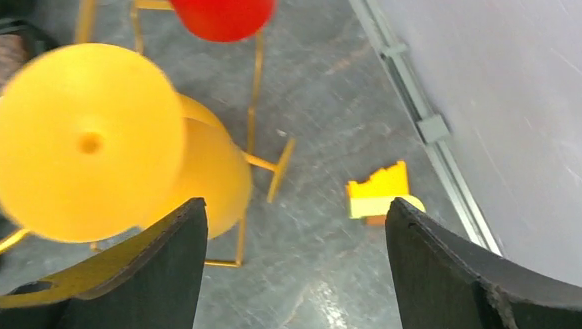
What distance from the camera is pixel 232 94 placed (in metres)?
0.527

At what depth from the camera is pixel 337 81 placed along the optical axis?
530 millimetres

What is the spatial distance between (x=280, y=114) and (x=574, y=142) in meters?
0.305

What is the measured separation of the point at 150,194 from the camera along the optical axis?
159mm

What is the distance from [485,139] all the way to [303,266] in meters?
0.245

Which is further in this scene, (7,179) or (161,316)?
(7,179)

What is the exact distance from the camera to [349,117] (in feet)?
1.709

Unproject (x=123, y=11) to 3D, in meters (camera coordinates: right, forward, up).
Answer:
(-0.213, 0.549, 0.195)

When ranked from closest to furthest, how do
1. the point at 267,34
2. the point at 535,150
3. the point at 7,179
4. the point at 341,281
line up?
the point at 7,179
the point at 535,150
the point at 341,281
the point at 267,34

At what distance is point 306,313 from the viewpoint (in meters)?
0.477

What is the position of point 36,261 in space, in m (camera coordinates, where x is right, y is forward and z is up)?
(-0.285, 0.489, -0.108)

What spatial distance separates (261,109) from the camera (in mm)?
523

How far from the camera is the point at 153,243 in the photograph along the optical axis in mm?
102

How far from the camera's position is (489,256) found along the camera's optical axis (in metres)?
0.093

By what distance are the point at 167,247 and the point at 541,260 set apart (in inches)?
18.32

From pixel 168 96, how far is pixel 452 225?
416 millimetres

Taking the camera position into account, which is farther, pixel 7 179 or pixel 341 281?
pixel 341 281

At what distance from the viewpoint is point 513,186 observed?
0.449 meters

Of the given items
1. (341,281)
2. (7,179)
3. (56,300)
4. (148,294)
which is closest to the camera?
(56,300)

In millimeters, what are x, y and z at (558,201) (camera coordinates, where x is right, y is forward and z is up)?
(244, 386, -34)

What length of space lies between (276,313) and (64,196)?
0.359m

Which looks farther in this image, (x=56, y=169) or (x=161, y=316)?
(x=56, y=169)

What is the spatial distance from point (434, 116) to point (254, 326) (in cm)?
32.8
